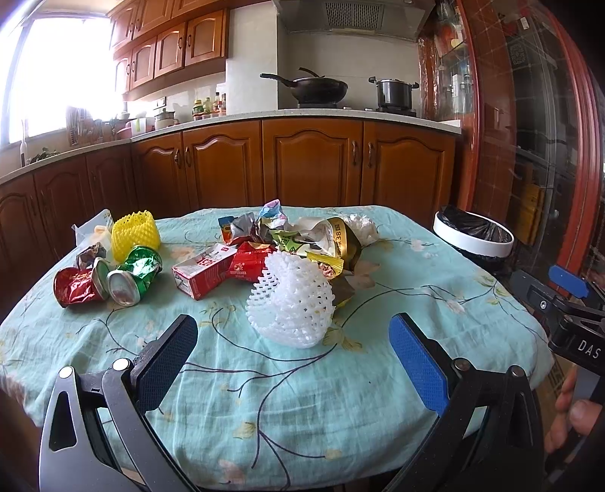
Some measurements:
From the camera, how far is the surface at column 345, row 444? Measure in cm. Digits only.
11.2

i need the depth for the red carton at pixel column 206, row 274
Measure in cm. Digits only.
26.3

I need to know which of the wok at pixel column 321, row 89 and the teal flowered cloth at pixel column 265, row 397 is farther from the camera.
wok

